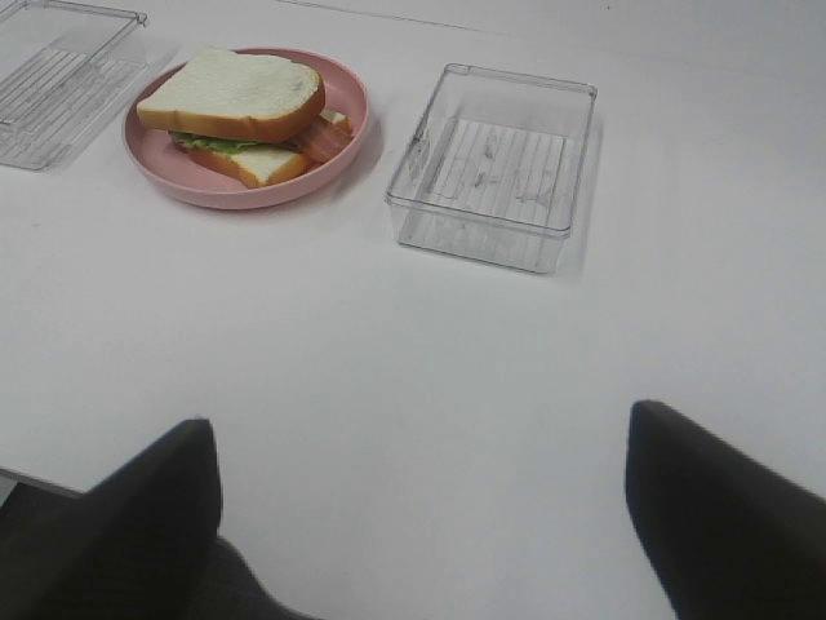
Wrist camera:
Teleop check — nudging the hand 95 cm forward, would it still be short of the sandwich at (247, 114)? no
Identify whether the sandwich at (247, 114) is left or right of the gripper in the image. left
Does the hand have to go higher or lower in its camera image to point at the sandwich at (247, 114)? up
